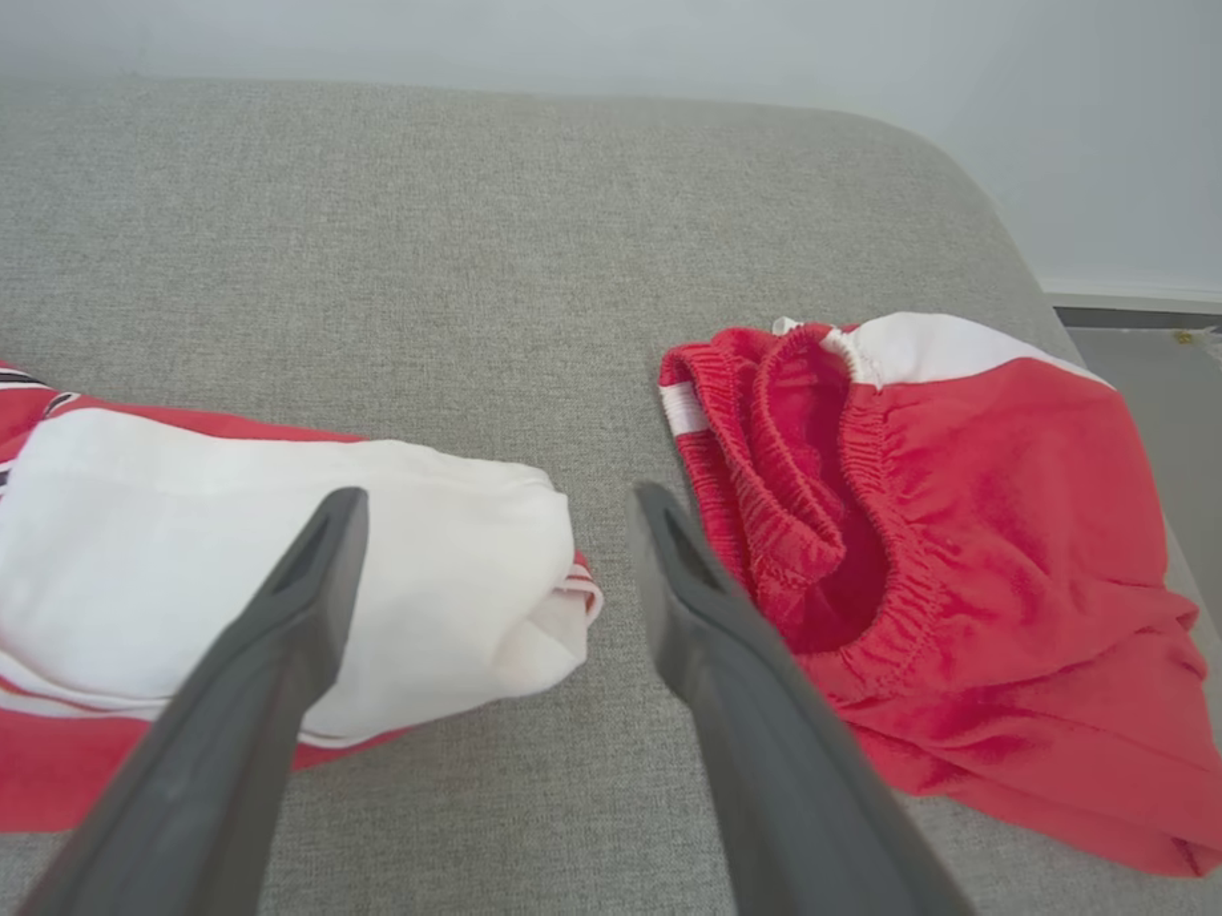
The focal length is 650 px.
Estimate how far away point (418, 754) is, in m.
0.17
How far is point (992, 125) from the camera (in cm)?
49.6
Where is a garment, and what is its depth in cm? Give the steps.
Pixel: (918, 468)
Opposite edges: (867, 322), (1038, 830)
Apparent size = √((1038 - 867)² + (830 - 322)²) = 536 px
Real size ≈ 16.3 cm
Depth = focal length × real size / apparent size = 650 × 16.3 / 536 = 19.8 cm
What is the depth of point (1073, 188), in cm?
55.2
